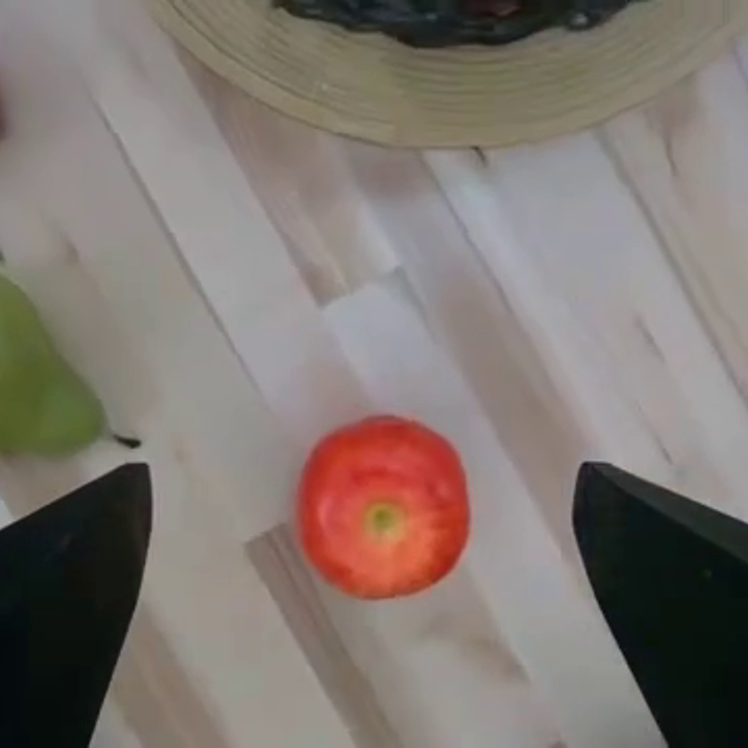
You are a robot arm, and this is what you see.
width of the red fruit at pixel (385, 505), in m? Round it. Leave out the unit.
0.07
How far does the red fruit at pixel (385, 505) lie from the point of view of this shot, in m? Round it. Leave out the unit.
0.26
